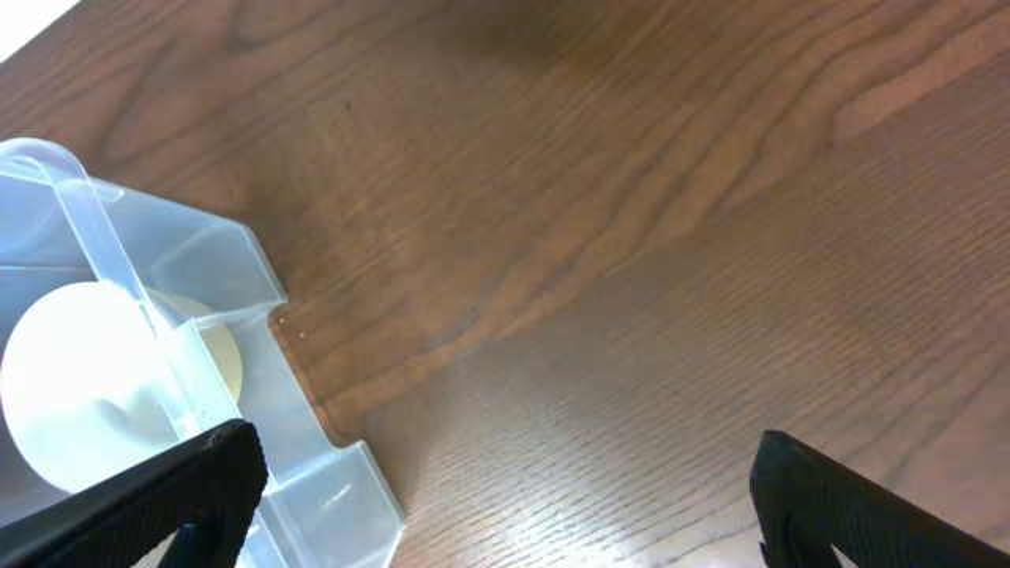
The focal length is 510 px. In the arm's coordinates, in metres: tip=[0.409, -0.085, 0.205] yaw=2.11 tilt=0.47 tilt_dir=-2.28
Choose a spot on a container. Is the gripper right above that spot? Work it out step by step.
Container: at (89, 231)
Where the gripper would land: (558, 344)
Gap right in the picture ~ -0.185 m
Gap up in the picture ~ 0.057 m
Picture right, in the arm's axes = (cos(yaw), sin(yaw)) = (cos(2.11), sin(2.11)) = (-0.513, 0.858)
Picture up, in the arm's axes = (-sin(yaw), cos(yaw)) = (-0.858, -0.513)
Move = gap right * picture right + gap up * picture up = -0.185 * (-0.513, 0.858) + 0.057 * (-0.858, -0.513) = (0.046, -0.188) m
New position = tip + move = (0.409, -0.085) + (0.046, -0.188) = (0.455, -0.273) m
Length of the move = sqrt(0.046**2 + (-0.188)**2) = 0.194 m
Lined up (within 0.02 m)? 0.194 >= 0.02, so no
